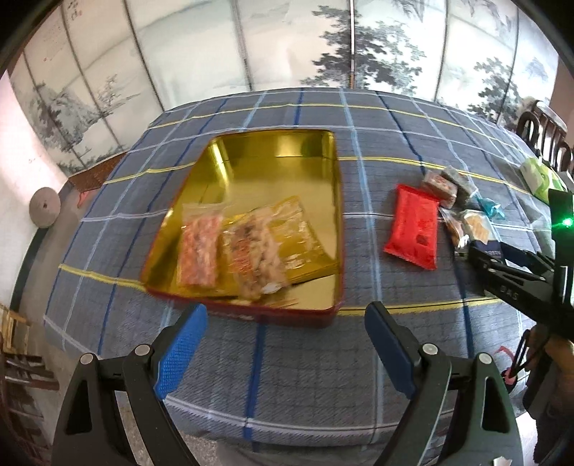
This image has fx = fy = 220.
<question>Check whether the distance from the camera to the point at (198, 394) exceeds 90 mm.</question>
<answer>yes</answer>
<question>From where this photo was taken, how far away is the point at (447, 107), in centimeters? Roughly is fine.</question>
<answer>about 44 cm</answer>
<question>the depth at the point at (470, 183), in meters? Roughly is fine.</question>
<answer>about 0.23 m</answer>
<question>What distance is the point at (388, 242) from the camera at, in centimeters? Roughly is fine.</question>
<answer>about 21 cm</answer>
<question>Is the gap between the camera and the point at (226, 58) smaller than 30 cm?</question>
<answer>no</answer>
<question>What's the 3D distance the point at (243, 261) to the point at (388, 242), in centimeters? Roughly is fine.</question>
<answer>about 14 cm</answer>
